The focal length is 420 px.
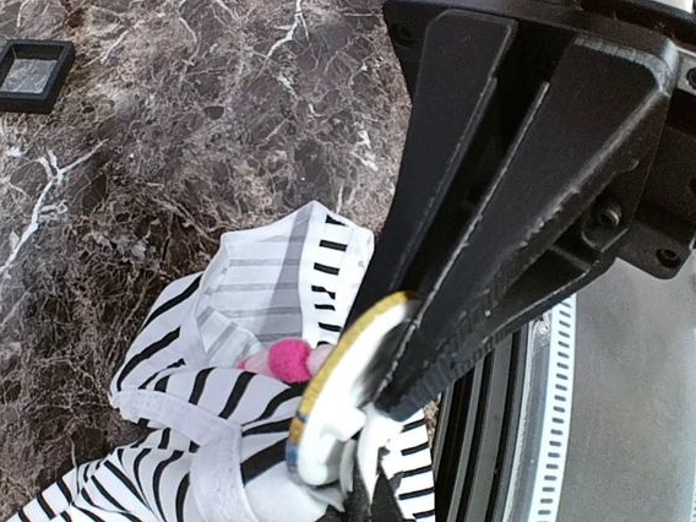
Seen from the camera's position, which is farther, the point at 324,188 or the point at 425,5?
the point at 324,188

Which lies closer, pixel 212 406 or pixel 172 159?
pixel 212 406

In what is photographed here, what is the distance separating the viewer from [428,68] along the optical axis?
80 mm

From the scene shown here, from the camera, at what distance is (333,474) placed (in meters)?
0.071

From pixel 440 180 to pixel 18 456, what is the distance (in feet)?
0.927

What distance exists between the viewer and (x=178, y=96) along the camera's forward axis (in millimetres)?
314

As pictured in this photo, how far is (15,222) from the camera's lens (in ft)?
0.758

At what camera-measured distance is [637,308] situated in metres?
0.452

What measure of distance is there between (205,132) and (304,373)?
0.811 feet

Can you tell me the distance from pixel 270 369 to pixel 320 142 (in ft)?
0.839

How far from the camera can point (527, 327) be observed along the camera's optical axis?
364 millimetres

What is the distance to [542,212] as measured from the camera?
0.062 meters

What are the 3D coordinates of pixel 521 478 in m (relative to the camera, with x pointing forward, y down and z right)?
(0.309, 0.187, 0.151)

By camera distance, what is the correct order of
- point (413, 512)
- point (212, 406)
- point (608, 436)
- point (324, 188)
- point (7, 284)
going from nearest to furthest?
point (212, 406) < point (7, 284) < point (413, 512) < point (324, 188) < point (608, 436)

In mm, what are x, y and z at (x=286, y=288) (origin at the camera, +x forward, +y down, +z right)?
(287, 19, -42)

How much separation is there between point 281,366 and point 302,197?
0.210 metres

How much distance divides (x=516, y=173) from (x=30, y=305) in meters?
0.286

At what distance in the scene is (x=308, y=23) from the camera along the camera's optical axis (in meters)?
0.401

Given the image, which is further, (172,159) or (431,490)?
(172,159)

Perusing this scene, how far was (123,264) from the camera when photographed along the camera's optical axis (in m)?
0.255

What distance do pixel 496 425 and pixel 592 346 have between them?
163 mm

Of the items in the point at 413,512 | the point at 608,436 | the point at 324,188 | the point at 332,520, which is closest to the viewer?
the point at 332,520

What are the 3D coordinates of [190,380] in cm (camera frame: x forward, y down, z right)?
(13.2, 4.1, -5.3)
